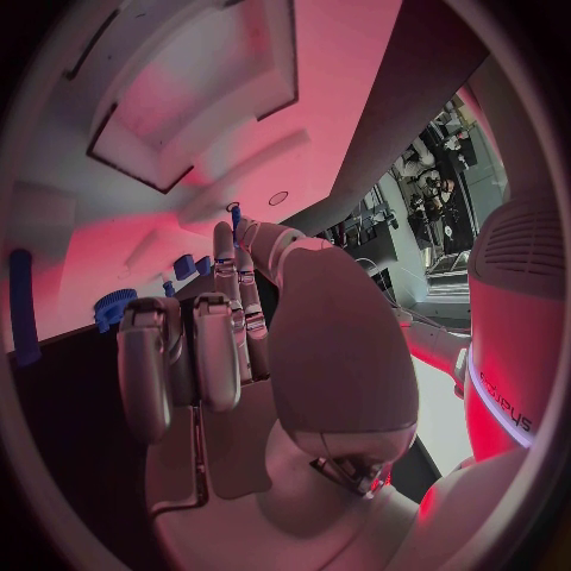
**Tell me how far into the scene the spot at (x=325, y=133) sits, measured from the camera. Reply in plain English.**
Along the camera's viewing axis, the spot at (x=325, y=133) is 0.101 meters out.

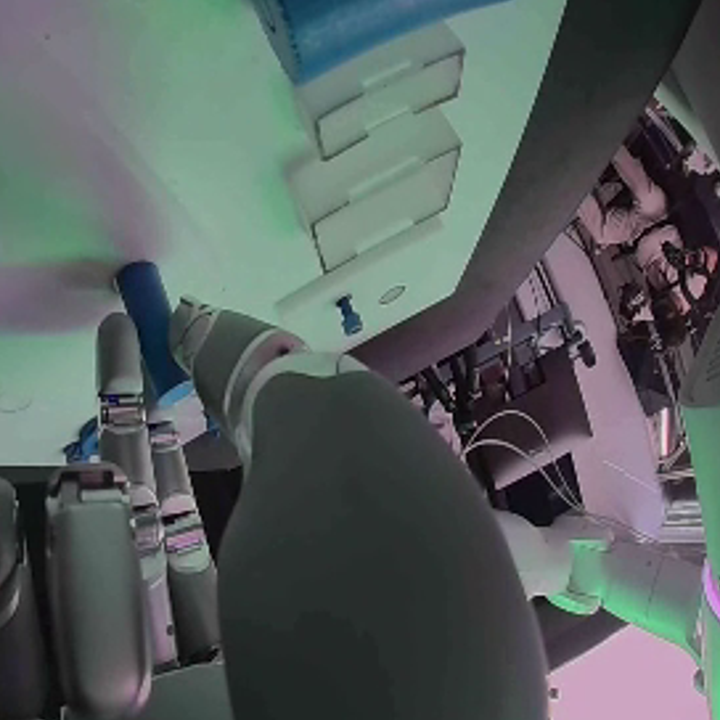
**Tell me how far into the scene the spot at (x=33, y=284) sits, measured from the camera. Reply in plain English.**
Along the camera's viewing axis, the spot at (x=33, y=284) is 0.090 meters out.

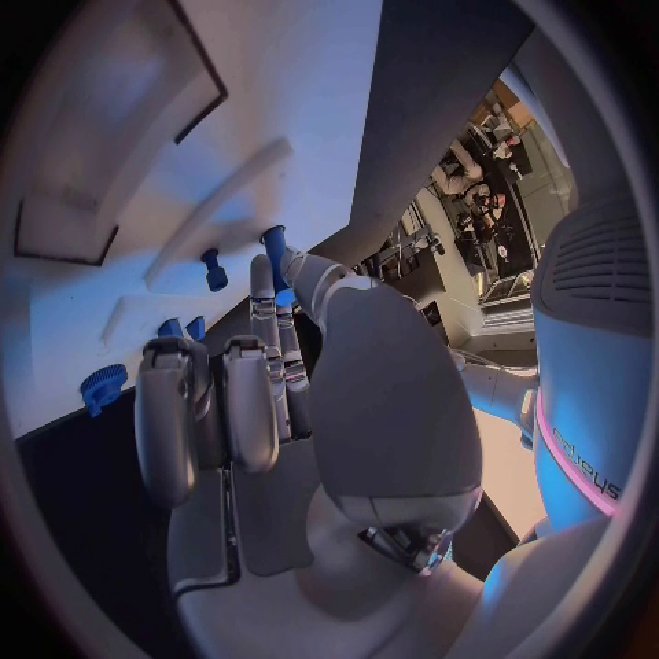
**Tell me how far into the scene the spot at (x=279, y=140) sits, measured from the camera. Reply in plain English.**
Along the camera's viewing axis, the spot at (x=279, y=140) is 0.072 meters out.

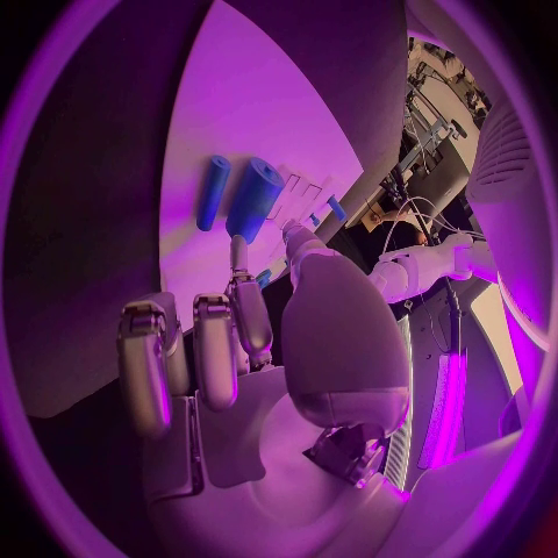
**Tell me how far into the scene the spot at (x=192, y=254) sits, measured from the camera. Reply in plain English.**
Along the camera's viewing axis, the spot at (x=192, y=254) is 0.153 meters out.

